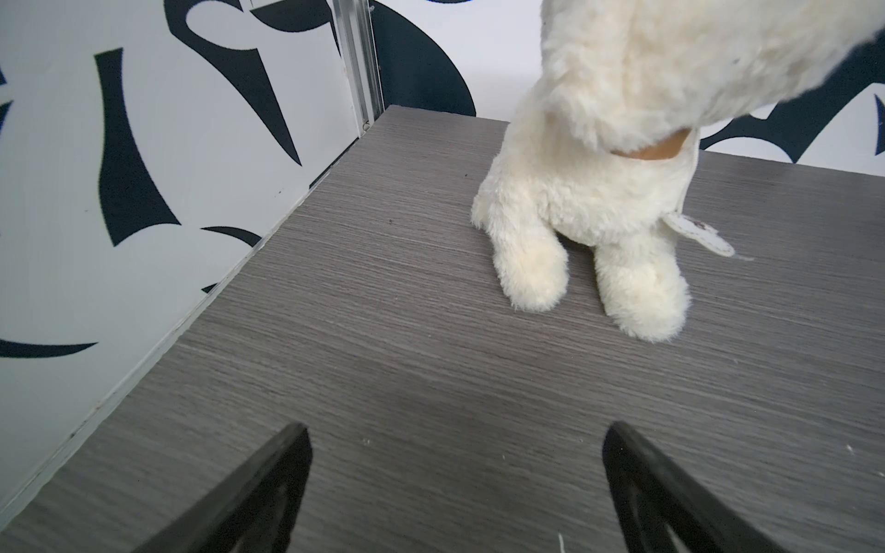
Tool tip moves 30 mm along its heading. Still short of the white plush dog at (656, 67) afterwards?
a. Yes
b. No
a.
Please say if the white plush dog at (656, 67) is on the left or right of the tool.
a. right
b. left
a.
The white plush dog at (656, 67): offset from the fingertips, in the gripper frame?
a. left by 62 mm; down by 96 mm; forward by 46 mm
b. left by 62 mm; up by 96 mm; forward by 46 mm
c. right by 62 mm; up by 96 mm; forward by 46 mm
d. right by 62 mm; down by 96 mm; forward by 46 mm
c.
